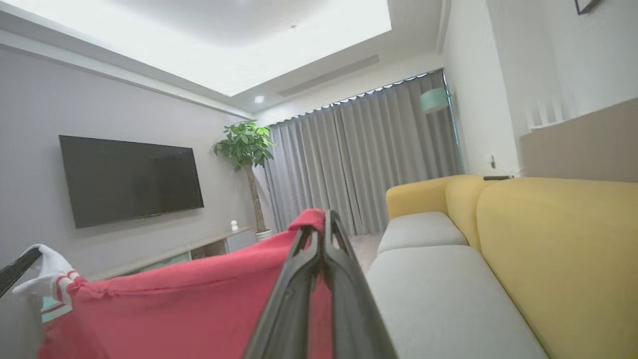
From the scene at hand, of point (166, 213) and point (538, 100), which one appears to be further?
point (166, 213)

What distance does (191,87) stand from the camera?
294.2 cm

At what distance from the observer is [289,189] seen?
407.1 cm

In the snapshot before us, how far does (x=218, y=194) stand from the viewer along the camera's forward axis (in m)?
3.187

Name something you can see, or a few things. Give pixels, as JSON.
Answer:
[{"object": "garment", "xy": [199, 309]}]

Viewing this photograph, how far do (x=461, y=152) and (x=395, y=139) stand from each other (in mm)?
848

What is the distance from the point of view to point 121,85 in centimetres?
229.2

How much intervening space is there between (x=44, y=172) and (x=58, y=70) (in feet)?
2.830

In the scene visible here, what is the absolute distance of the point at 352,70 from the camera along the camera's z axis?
3399 millimetres

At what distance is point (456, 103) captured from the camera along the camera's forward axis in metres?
2.801

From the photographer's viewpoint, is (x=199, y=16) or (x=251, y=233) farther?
(x=251, y=233)

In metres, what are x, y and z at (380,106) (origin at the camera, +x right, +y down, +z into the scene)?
(0.866, -1.320, 3.478)

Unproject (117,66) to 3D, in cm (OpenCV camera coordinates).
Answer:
(-192.1, -126.9, 225.3)

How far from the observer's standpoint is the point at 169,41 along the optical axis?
214.6 cm

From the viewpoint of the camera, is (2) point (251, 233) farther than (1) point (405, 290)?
Yes

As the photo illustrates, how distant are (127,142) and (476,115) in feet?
10.182

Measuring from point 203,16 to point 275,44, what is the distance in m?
0.715

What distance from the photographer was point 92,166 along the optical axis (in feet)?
6.248
